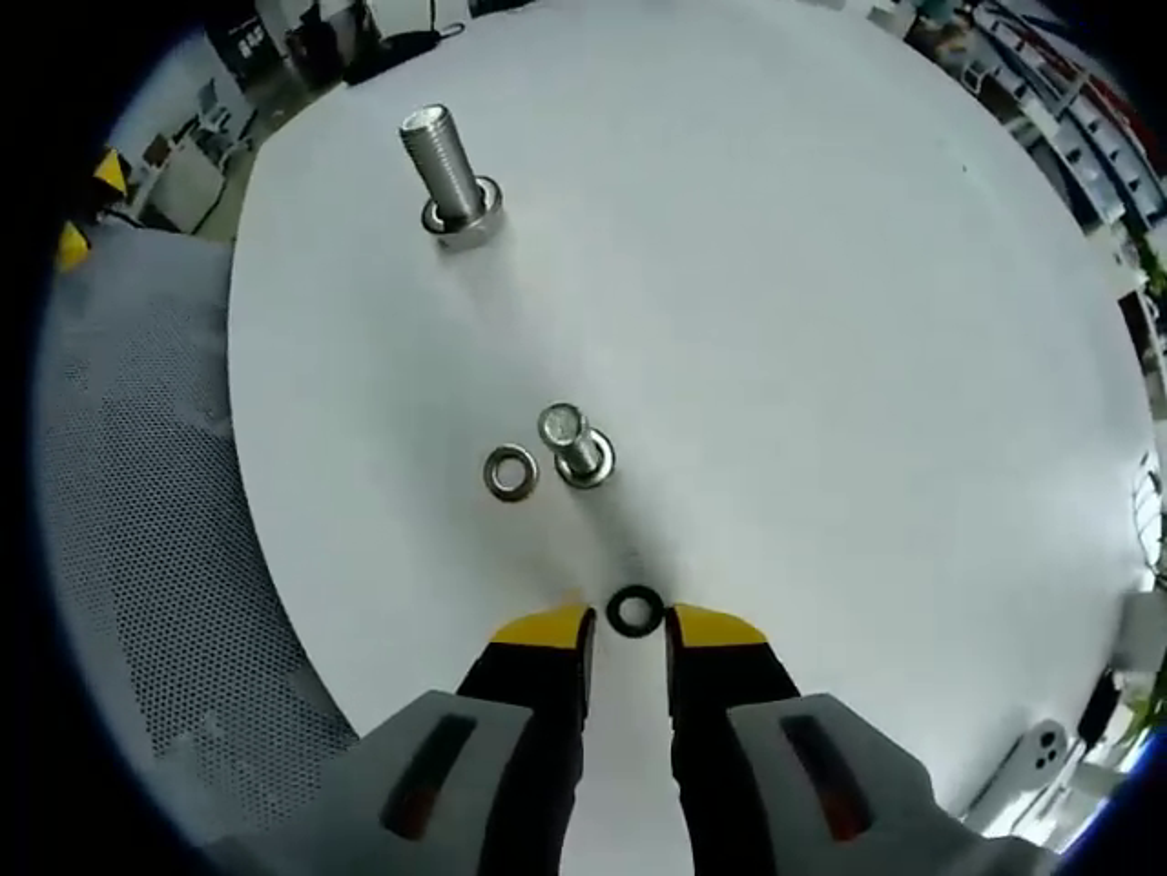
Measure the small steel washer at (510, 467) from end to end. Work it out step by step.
Real span: about 1.9 cm
Opposite edges: (510, 444), (510, 500)
Span in pixels = 500 - 444 = 56 px
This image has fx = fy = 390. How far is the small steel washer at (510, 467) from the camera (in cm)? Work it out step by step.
Depth = focal length * real span / span in pixels = 390 * 1.9 / 56 = 13.2 cm
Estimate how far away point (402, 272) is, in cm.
14.2
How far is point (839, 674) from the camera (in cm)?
11.4
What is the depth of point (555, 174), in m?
0.152
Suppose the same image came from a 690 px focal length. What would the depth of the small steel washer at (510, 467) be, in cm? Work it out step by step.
Depth = focal length * real span / span in pixels = 690 * 1.9 / 56 = 23.4 cm
